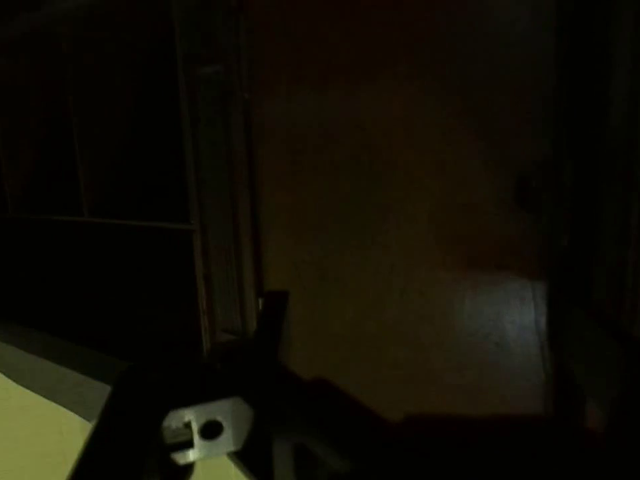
1. Which is further into the scene, the spot at pixel (188, 429) or the spot at pixel (375, 199)? Reply in plain English.
Looks like the spot at pixel (375, 199).
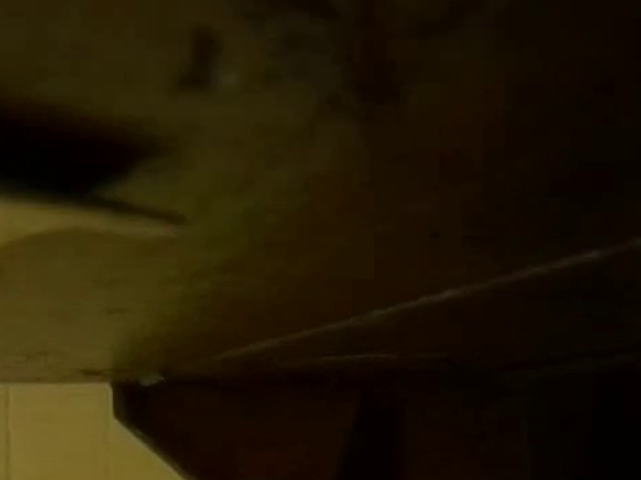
2. Which is further into the scene, the spot at pixel (330, 177) or the spot at pixel (430, 125)? Reply in plain English.
Looks like the spot at pixel (330, 177).
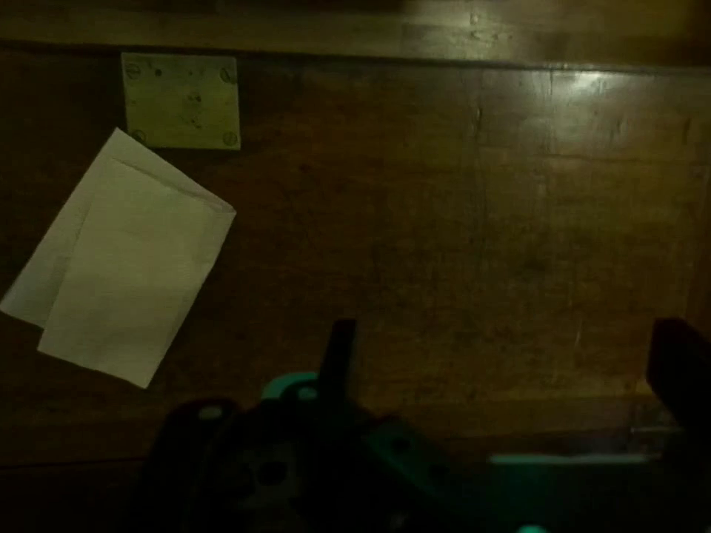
3. Which is further into the scene, the spot at pixel (242, 372) or the spot at pixel (253, 25)? Reply in plain English.
Looks like the spot at pixel (253, 25).
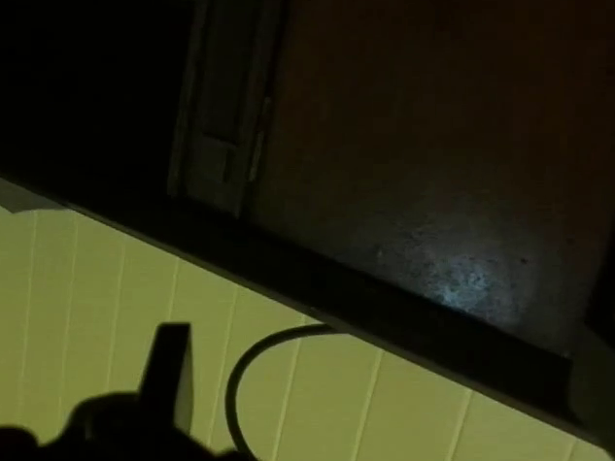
4. Which is further into the scene, the spot at pixel (576, 80) or the spot at pixel (346, 279)? Reply in plain English.
Looks like the spot at pixel (346, 279).
